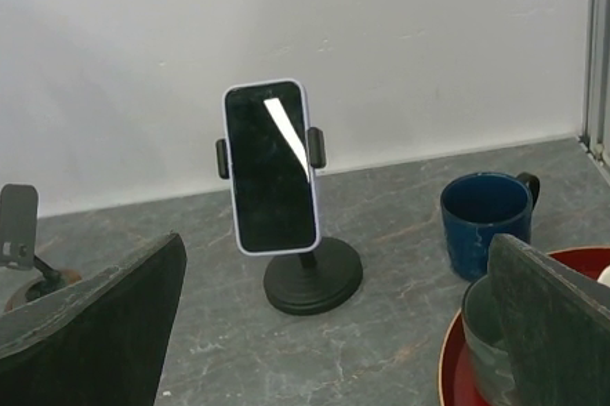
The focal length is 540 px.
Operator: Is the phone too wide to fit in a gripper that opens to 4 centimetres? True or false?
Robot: true
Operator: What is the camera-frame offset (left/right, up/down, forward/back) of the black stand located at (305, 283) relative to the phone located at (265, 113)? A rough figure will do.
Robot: right: 3 centimetres, down: 17 centimetres and forward: 12 centimetres
